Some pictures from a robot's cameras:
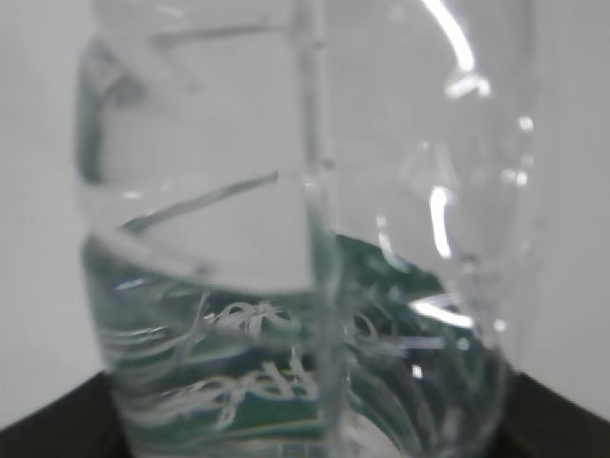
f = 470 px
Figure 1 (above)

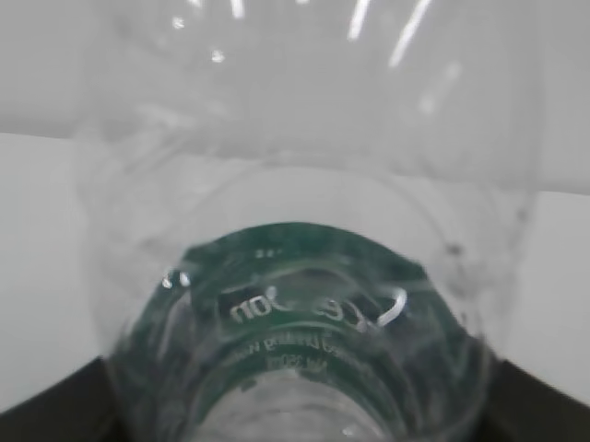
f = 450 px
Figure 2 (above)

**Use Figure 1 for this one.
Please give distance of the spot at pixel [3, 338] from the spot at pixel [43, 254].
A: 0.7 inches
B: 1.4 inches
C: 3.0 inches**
C: 3.0 inches

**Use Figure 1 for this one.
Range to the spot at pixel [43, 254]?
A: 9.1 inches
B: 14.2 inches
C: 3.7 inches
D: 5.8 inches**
B: 14.2 inches

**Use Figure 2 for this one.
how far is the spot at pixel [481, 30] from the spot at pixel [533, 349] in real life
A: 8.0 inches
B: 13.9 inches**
A: 8.0 inches

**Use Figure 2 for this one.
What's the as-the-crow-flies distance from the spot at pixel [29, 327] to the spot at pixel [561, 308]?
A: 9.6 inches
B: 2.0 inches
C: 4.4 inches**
A: 9.6 inches

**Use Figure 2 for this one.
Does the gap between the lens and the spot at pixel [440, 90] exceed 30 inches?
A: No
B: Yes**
A: No

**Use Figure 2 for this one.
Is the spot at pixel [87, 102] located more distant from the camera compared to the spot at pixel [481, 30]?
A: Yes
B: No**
A: Yes

